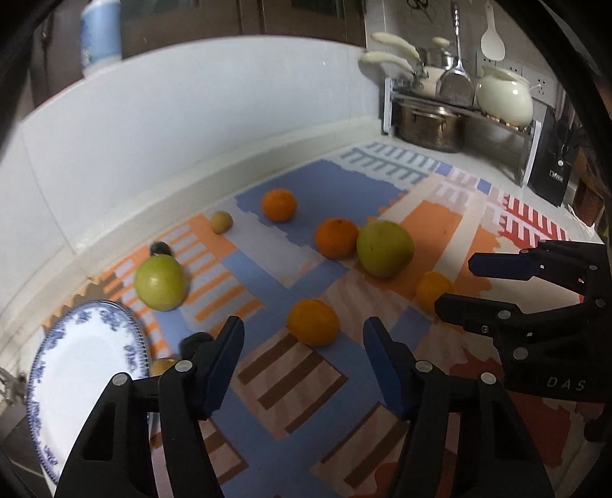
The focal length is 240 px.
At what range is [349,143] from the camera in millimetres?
473

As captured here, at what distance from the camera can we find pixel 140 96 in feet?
0.595

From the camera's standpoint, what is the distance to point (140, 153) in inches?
8.79

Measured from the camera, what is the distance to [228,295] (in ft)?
0.639

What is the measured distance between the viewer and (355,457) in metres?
0.098

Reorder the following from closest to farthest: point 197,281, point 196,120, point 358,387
point 358,387 → point 197,281 → point 196,120

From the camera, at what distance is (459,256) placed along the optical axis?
8.16 inches

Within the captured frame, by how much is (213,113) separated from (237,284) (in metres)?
0.246

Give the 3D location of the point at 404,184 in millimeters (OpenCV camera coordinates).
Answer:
(157, -117, 325)

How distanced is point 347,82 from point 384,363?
53.2 centimetres

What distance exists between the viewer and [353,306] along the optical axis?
179 millimetres

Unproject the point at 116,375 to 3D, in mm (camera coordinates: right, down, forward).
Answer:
(-70, 43, 59)

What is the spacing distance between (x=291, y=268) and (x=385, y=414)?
0.145 metres

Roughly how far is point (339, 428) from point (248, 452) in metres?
0.057

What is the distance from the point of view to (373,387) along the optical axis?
0.429 ft

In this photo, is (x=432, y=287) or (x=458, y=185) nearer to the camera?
(x=432, y=287)

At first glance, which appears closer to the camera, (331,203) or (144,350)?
(144,350)
